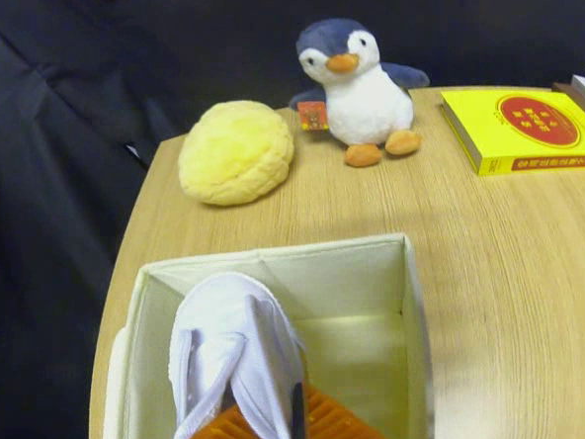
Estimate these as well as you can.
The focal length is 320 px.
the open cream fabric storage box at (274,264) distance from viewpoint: 21.2 centimetres
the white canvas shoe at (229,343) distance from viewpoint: 12.6 centimetres
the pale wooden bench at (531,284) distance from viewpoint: 27.7 centimetres
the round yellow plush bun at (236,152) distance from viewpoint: 38.3 centimetres
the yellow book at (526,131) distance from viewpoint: 35.6 centimetres
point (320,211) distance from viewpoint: 41.6 centimetres
